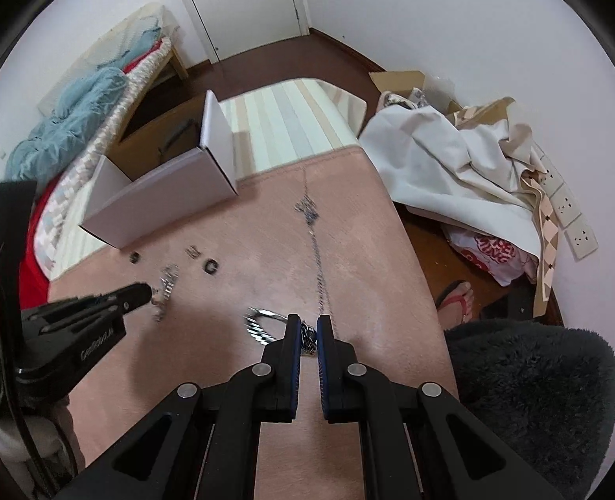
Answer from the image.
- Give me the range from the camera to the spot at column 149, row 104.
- 151.0 cm.
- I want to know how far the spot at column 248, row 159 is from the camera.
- 25.5 cm.
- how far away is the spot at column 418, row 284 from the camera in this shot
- 17.2 cm.
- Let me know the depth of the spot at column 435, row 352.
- 14.8 cm.
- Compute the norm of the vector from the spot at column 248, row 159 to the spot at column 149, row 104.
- 218.1 cm.
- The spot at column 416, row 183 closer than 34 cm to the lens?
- No.
